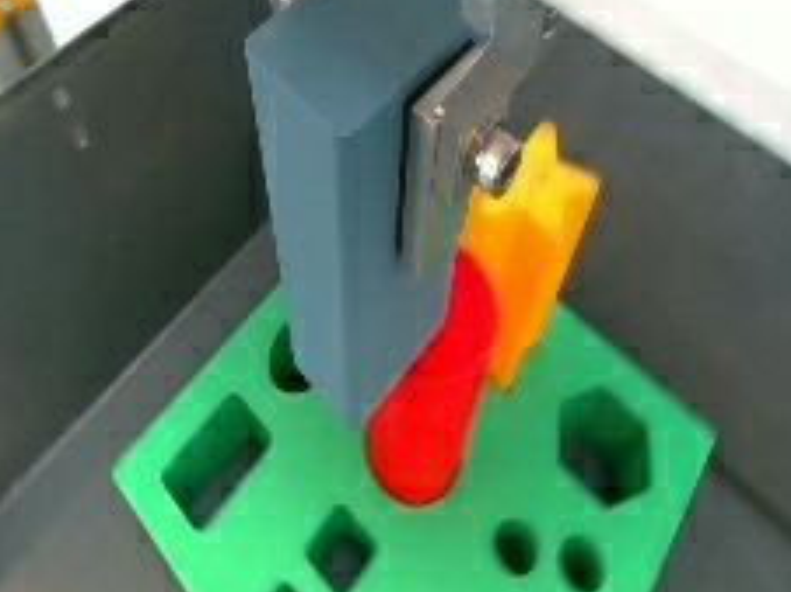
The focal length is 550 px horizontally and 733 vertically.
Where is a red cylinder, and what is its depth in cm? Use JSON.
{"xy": [418, 436], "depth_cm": 22.8}
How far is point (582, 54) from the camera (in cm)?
35.1
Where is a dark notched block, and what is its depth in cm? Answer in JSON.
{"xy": [334, 75], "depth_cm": 11.2}
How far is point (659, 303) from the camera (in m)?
0.338
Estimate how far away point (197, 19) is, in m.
0.329
